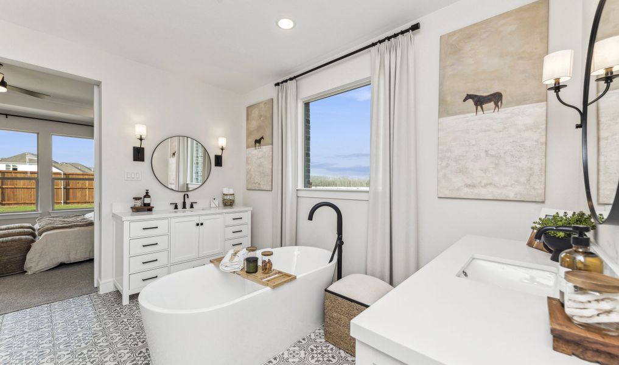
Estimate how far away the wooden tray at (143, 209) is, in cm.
294.3
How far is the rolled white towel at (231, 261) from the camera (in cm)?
199.6
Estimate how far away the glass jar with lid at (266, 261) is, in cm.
196.7
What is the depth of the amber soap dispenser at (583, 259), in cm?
65.5
